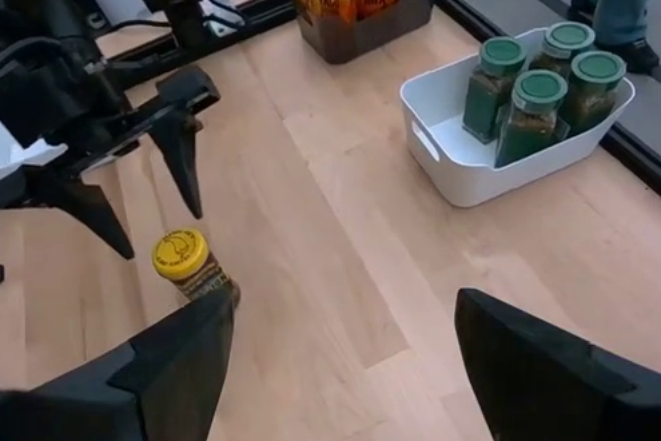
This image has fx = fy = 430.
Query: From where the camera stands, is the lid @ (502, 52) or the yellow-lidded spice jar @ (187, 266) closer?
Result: the yellow-lidded spice jar
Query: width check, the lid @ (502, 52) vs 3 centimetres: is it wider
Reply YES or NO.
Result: YES
